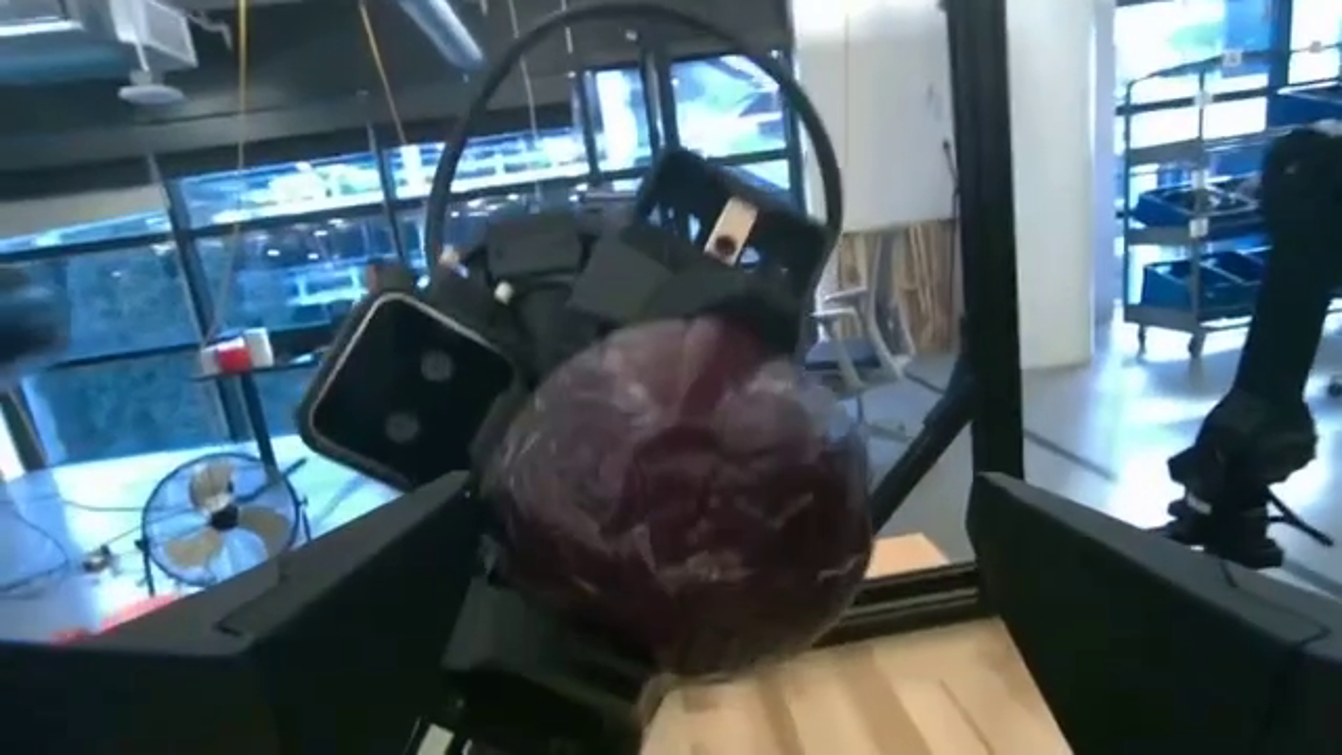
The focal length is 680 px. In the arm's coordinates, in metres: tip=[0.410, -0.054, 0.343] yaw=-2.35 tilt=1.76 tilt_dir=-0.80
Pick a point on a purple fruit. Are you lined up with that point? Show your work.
Purple fruit: pixel (682, 500)
Going straight down, the gripper lands at: (738, 503)
Gap right in the picture ≈ -0.009 m
Gap up in the picture ≈ -0.008 m
Picture right, in the arm's axes = (cos(yaw), sin(yaw)) = (cos(-2.35), sin(-2.35)) = (-0.703, -0.711)
Picture up, in the arm's axes = (-sin(yaw), cos(yaw)) = (0.711, -0.703)
Move = gap right × picture right + gap up × picture up = -0.009 × (-0.703, -0.711) + (-0.008) × (0.711, -0.703) = (0.001, 0.012) m
Target = tip + move = (0.410, -0.054) + (0.001, 0.012) = (0.411, -0.042) m
Distance to move = √(0.001² + 0.012²) = 0.012 m
Lined up (within 0.02 m)? 0.012 < 0.02, so yes
